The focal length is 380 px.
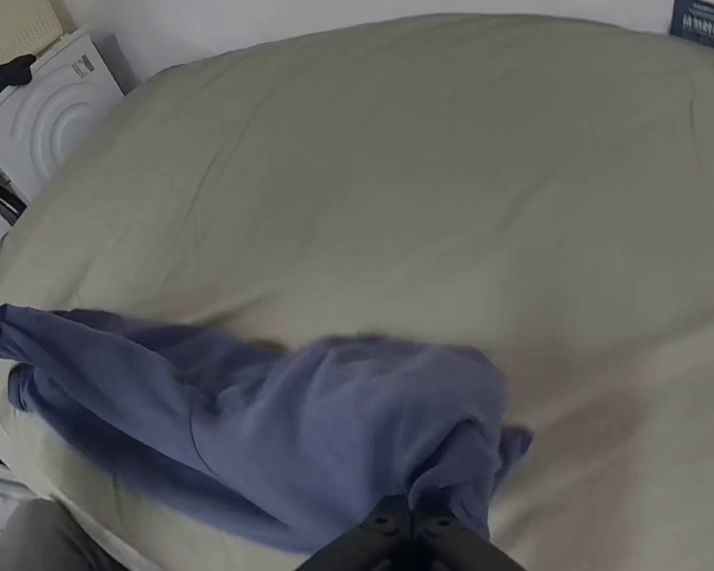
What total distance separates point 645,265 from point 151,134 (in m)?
0.91

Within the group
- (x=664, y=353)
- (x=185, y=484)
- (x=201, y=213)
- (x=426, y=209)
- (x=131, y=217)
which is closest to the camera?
(x=664, y=353)

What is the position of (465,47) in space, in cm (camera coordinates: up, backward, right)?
(45.1, -61.1, 18.1)

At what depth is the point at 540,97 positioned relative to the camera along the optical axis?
17.71 inches

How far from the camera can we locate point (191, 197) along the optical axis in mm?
503

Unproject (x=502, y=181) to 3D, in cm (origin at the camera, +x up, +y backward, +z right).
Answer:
(11.0, -36.2, 14.5)

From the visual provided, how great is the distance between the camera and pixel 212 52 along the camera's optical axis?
3.740ft

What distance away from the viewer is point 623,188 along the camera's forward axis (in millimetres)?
319

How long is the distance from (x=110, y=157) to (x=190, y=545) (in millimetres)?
847

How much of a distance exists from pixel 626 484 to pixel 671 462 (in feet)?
0.13

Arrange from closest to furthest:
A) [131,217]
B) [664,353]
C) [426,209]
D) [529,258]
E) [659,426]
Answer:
1. [659,426]
2. [664,353]
3. [529,258]
4. [426,209]
5. [131,217]

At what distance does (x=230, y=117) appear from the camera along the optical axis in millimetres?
641

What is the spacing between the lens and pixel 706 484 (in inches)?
6.14

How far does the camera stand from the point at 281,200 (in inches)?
17.09

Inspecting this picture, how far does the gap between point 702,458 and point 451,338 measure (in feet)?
0.70

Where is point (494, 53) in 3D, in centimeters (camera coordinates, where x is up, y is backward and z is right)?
(41.9, -57.0, 22.3)

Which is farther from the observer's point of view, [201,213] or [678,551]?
[201,213]

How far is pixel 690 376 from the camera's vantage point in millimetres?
202

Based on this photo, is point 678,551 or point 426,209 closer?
point 678,551

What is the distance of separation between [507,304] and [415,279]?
8.0 centimetres

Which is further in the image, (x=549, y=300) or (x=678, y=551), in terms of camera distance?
(x=549, y=300)

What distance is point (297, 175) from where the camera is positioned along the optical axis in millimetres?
457

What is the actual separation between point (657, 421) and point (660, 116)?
43.1 centimetres
